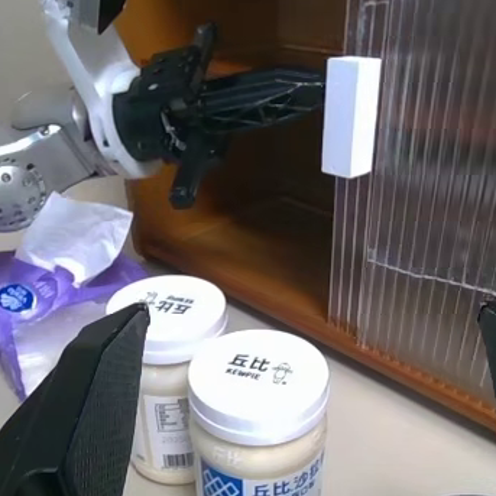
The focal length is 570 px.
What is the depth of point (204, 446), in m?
0.222
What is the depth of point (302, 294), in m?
0.391
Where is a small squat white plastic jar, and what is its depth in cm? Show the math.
Position in the image: (256, 383)
Edge pixels: (194, 449), (324, 449)
Size in the image = 324 - 194 = 130 px
True size ≈ 5.2 cm
Distance from the camera = focal length × true size / size in the image = 570 × 5.2 / 130 = 22.8 cm
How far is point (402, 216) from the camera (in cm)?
29.5
